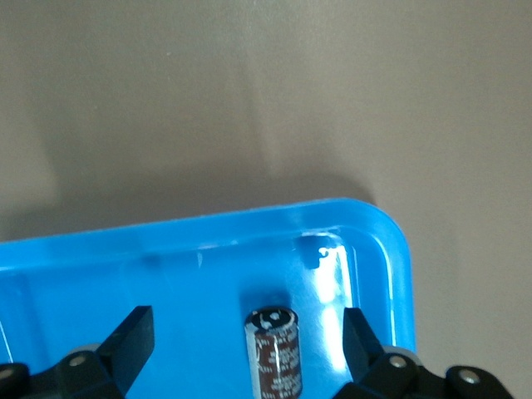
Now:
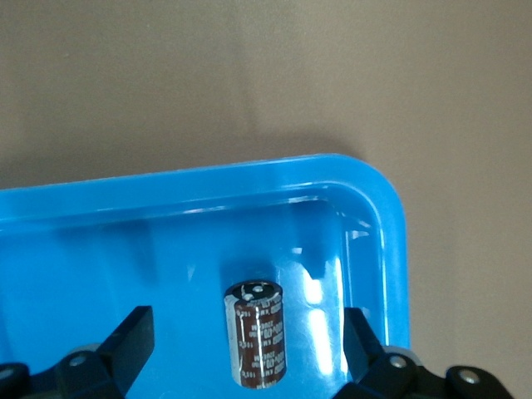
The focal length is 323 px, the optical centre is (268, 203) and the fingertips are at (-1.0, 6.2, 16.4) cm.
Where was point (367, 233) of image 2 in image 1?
[375, 266]
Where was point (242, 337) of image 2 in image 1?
[262, 363]
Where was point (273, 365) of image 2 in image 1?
[290, 387]
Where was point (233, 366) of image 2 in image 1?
[255, 387]
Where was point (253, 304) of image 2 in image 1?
[271, 333]
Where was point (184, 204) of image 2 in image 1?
[203, 244]
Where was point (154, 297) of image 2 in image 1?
[177, 322]
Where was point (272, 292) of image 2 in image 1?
[288, 319]
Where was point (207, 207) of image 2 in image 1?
[224, 245]
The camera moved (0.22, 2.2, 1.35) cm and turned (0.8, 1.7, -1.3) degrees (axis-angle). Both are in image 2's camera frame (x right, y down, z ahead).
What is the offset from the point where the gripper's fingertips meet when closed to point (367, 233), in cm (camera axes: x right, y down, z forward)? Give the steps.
Match in image 1: (375, 266)
Lens distortion: small
With the camera's turn undone = (375, 266) rotated by (-0.8, -1.7, 1.3) degrees = (363, 272)
Disparity in y = 272 - 233 = 39 px
Pixels from centre = 272 - 203 = 69 px
Depth = (focal length × move down - pixels from centre × move ahead) / disparity = (323 × 2.2 - 69 × 1.35) / 39 = (710.6 - 93.15) / 39 = 617.45 / 39 = 15.8 cm
Right of the camera = (x - centre x) × depth / focal length = (367 - 268) × 15.8 / 323 = 4.8 cm
Down from the camera = (y - centre y) × depth / focal length = (233 - 203) × 15.8 / 323 = 1.5 cm
From the fingertips = (right, down, depth) - fingertips = (4.8, 1.5, 15.8) - (-1.0, 6.2, 16.4) = (5.8, -4.7, -0.6) cm
Would the fingertips close on that exact spot? no
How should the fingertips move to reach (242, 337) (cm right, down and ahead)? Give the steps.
Match in image 1: (262, 363)
Lens distortion: small
With the camera's turn undone = (262, 363) rotated by (-0.8, -1.7, 1.3) degrees = (249, 369)
Disparity in y = 369 - 337 = 32 px
Pixels from centre = 369 - 203 = 166 px
Depth = (focal length × move down - pixels from centre × move ahead) / disparity = (323 × 2.2 - 166 × 1.35) / 32 = (710.6 - 224.1) / 32 = 486.5 / 32 = 15.2 cm
Right of the camera = (x - centre x) × depth / focal length = (242 - 268) × 15.2 / 323 = -1.2 cm
Down from the camera = (y - centre y) × depth / focal length = (337 - 203) × 15.2 / 323 = 6.3 cm
From the fingertips = (right, down, depth) - fingertips = (-1.2, 6.3, 15.2) - (-1.0, 6.2, 16.4) = (-0.2, 0.1, -1.2) cm
Would the fingertips close on that exact spot? yes
